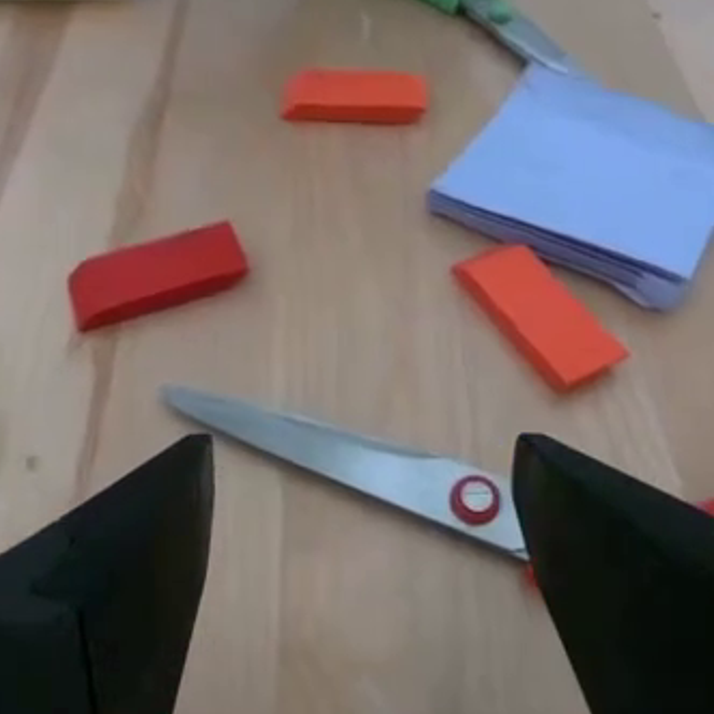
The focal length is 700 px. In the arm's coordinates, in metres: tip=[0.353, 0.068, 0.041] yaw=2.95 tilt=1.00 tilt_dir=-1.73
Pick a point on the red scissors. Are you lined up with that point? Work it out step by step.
Red scissors: pixel (467, 487)
Where the gripper would land if it went straight down: (354, 571)
Gap right in the image ~ 0.026 m
Gap up in the image ~ 0.016 m
Image right, in the arm's axes = (cos(yaw), sin(yaw)) = (cos(2.95), sin(2.95)) = (-0.982, 0.190)
Image up, in the arm's axes = (-sin(yaw), cos(yaw)) = (-0.190, -0.982)
Move = gap right * image right + gap up * image up = 0.026 * (-0.982, 0.190) + 0.016 * (-0.190, -0.982) = (-0.029, -0.011) m
New position = tip + move = (0.353, 0.068) + (-0.029, -0.011) = (0.324, 0.057) m
Length of the move = sqrt((-0.029)**2 + (-0.011)**2) = 0.031 m
Lined up (within 0.02 m)? 0.031 >= 0.02, so no
